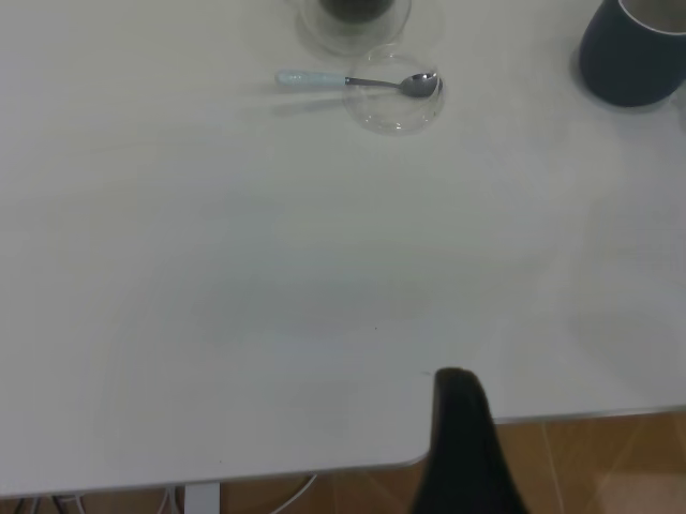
> What's the distance to the spoon at (360,79) from the camera position?
(1) 31.5 cm (2) 8.9 cm (3) 59.4 cm (4) 16.7 cm
(3)
> What's the camera's distance to the spot at pixel (382,48)?
(1) 61.1 cm (2) 111.5 cm (3) 33.5 cm
(1)
> How far off is the spot at pixel (351,316) from whoever took this picture?
(1) 50.1 cm (2) 108.9 cm (3) 236.5 cm
(1)
> From the camera, how far is the spot at pixel (109,367)?
(1) 11.0 cm (2) 48.0 cm (3) 100.3 cm (4) 23.0 cm
(2)
> checking depth order, the spot at pixel (74,241) or the spot at pixel (462,20) nearer the camera?
(1) the spot at pixel (74,241) (2) the spot at pixel (462,20)
(1)
> Length of the straight line joining the spot at pixel (591,337) and the spoon at (360,79)?
(1) 8.1 cm (2) 12.5 cm (3) 29.7 cm (4) 19.3 cm
(3)
